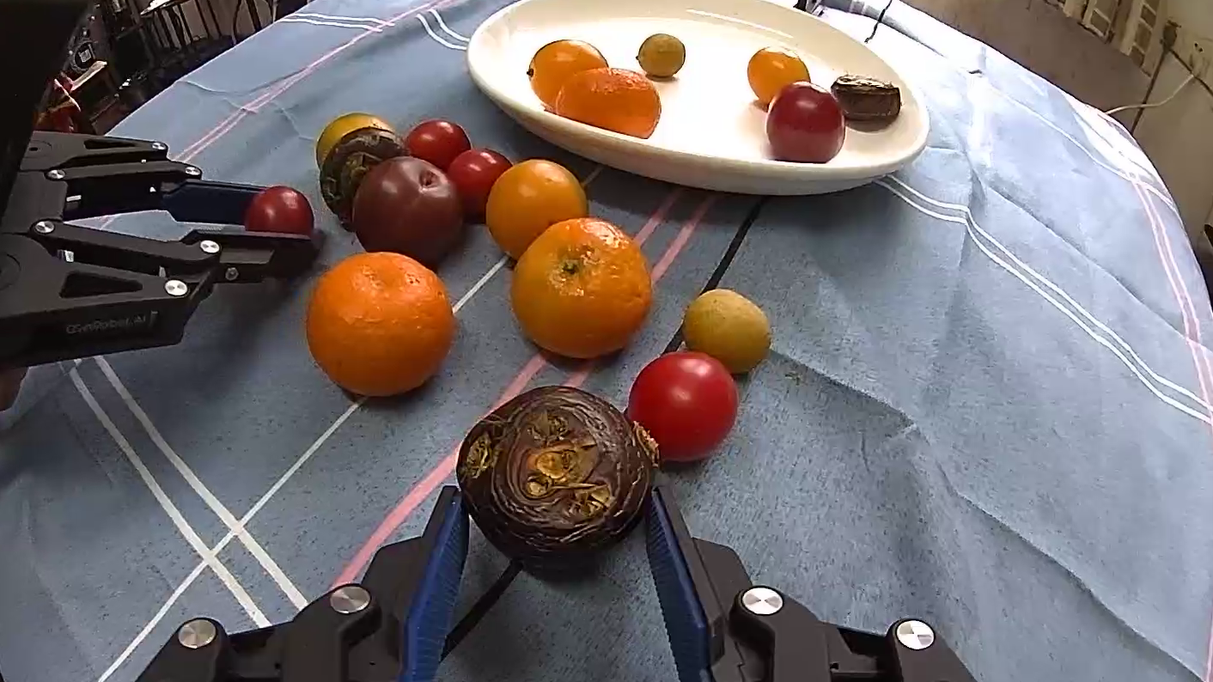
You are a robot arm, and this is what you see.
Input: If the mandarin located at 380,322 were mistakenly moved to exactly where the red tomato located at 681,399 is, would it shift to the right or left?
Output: right
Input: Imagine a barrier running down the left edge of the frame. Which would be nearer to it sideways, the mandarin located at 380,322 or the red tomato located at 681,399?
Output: the mandarin
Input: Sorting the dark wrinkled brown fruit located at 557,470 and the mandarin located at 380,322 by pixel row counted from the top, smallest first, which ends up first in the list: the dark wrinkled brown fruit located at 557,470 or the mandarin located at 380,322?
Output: the mandarin
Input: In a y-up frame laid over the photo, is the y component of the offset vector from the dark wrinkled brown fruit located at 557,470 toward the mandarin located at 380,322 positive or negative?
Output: positive
